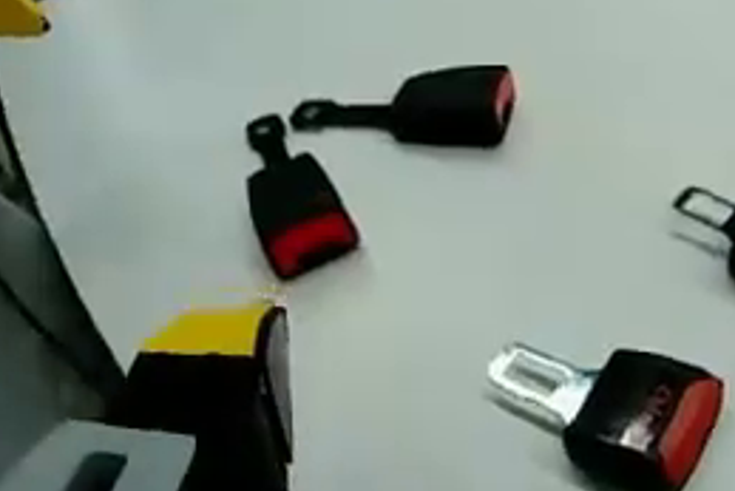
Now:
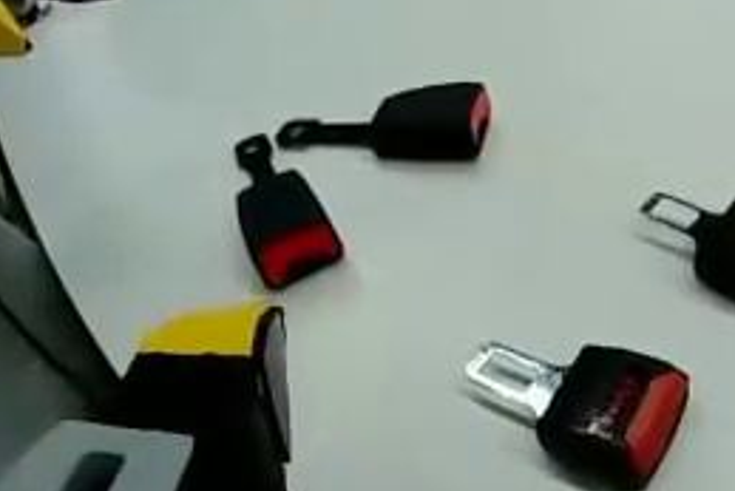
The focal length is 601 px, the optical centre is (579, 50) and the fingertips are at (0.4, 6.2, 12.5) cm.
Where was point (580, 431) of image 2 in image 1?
[610, 440]
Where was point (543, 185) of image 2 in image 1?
[569, 173]
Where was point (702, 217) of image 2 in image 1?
out of view
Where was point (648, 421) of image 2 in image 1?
[682, 430]
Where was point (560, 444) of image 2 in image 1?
[587, 453]
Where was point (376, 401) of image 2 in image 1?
[390, 400]
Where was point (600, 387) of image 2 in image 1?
[632, 394]
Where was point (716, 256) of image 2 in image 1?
out of view
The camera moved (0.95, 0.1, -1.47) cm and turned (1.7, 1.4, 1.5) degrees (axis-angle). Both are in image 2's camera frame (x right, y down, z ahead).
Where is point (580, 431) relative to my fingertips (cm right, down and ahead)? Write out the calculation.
Match in image 1: (610, 440)
Lens distortion: too large to triangulate
Estimated depth ≈ 18.6 cm
Right of the camera ≈ 0.0 cm
Down from the camera ≈ 13.8 cm
From the fingertips = (right, down, depth) - fingertips = (0.0, 13.8, 18.6) - (0.4, 6.2, 12.5) = (-0.4, 7.6, 6.1) cm
Between the fingers? no
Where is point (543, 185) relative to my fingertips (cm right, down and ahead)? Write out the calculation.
Match in image 1: (569, 173)
Lens distortion: small
With the camera's turn undone = (569, 173) rotated by (-1.7, -1.4, -1.5) degrees = (558, 192)
Disparity in x = 558 - 543 = 15 px
Pixels from centre = 558 - 579 = -21 px
Depth = (focal length · move right - pixels from centre · move ahead) / disparity = (601 · 0.95 - (-21) · (-1.47)) / 15 = (570.95 - 30.87) / 15 = 540.08 / 15 = 36.0 cm
Right of the camera ≈ -2.2 cm
Down from the camera ≈ 8.3 cm
From the fingertips = (right, down, depth) - fingertips = (-2.2, 8.3, 36.0) - (0.4, 6.2, 12.5) = (-2.6, 2.1, 23.5) cm
Between the fingers? no
